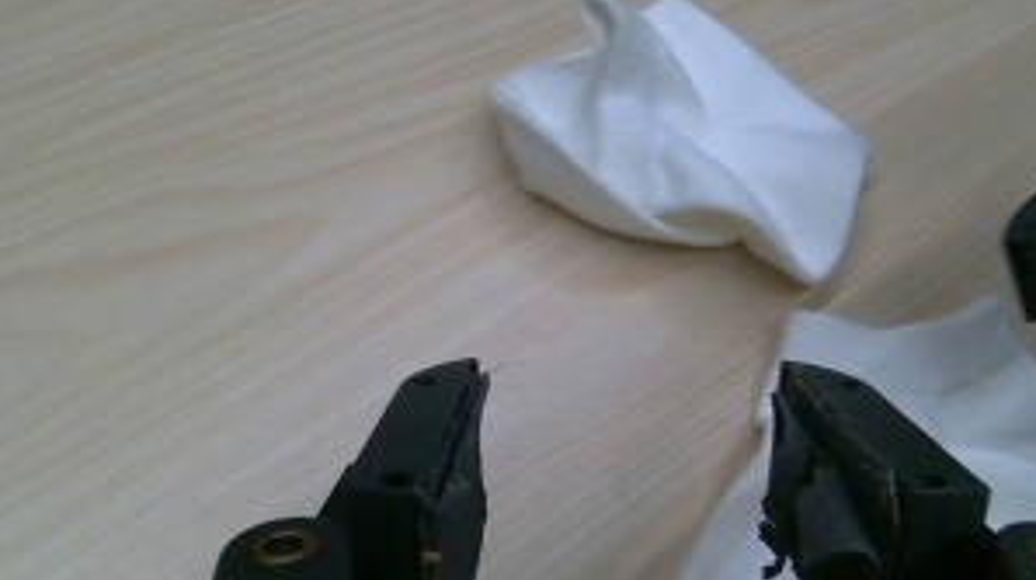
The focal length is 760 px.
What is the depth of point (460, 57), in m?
0.224
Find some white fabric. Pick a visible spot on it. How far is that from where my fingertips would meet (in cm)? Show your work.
Where the fingertips would meet: at (631, 435), depth ~ 11.4 cm
White fabric: at (662, 133), depth ~ 18.6 cm
Forward = object depth - fingertip depth = 18.6 - 11.4 = 7.2 cm
Right of the fingertips ~ 1.4 cm
Down from the fingertips ~ -7.0 cm
Total distance = sqrt(forward**2 + right**2 + down**2) = sqrt(7.2**2 + 1.4**2 + (-7.0)**2) = 10.1 cm
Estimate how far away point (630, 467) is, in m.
0.157
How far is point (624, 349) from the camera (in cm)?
17.3
